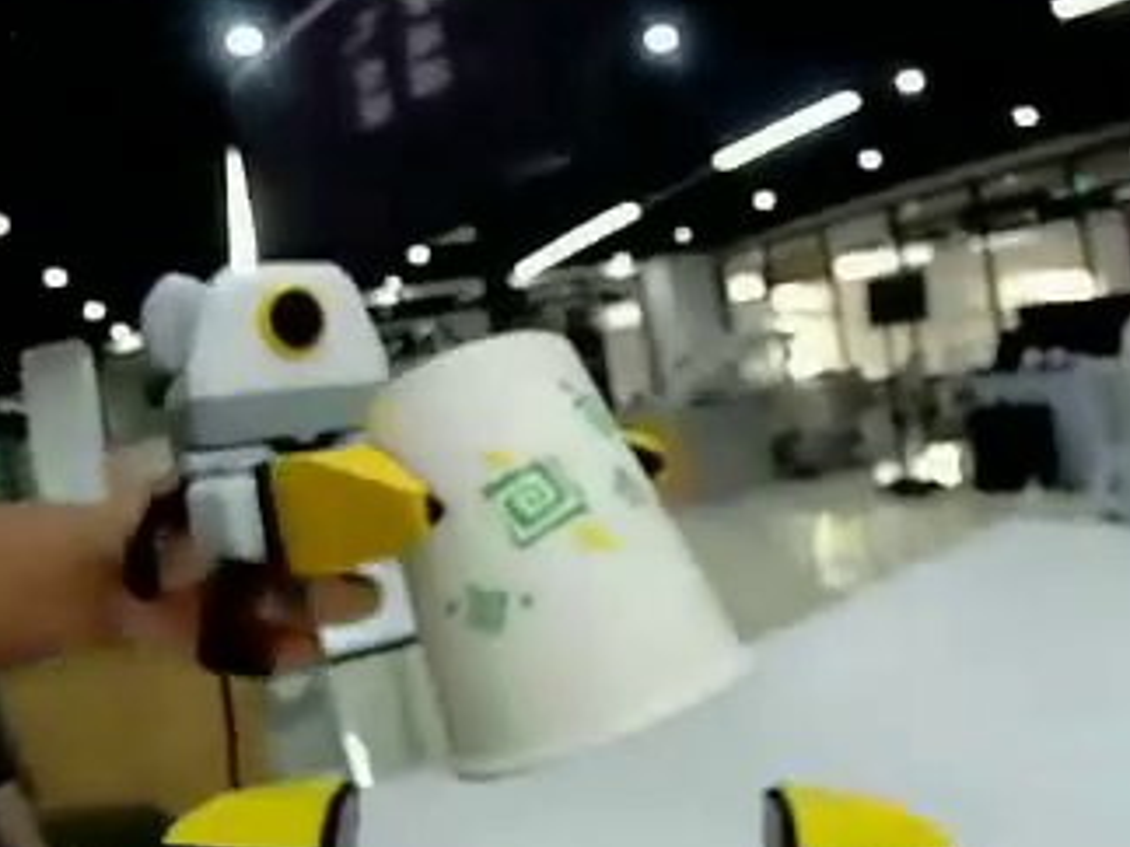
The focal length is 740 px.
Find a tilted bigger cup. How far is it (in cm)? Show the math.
Position in the image: (544, 551)
Opposite edges: (475, 340), (608, 739)
Size in the image = √((608 - 475)² + (739 - 340)²) = 421 px
True size ≈ 8.3 cm
Depth = focal length · true size / size in the image = 740 · 8.3 / 421 = 14.6 cm
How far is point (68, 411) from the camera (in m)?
6.00
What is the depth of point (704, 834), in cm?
49.7
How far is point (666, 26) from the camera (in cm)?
286.6
